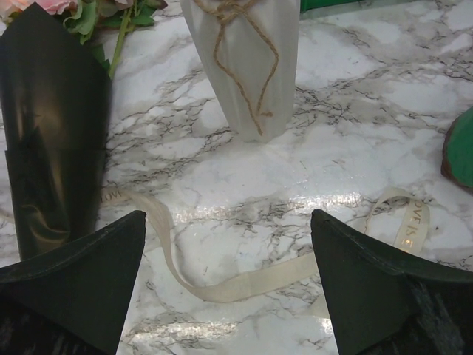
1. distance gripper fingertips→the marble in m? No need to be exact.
About 0.31m
